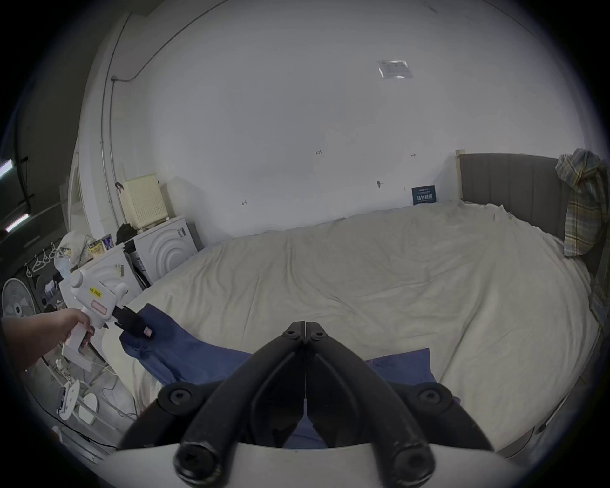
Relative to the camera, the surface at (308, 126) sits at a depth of 100.6 cm.
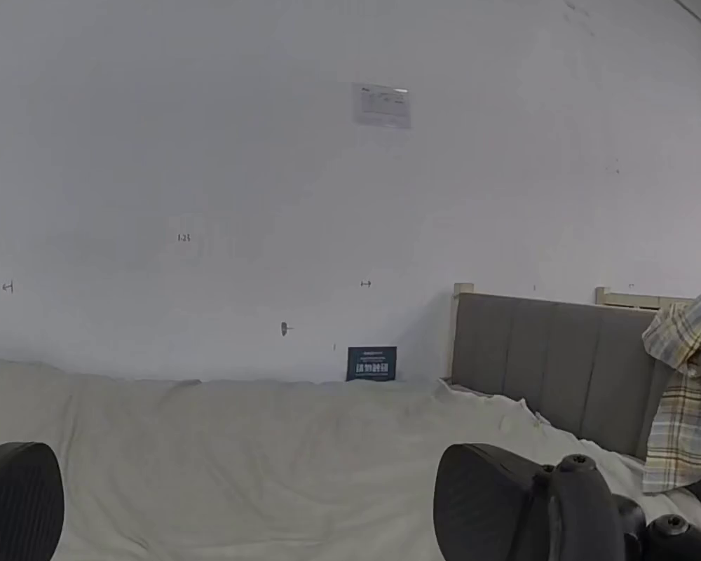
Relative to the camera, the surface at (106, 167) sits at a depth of 108.6 cm.
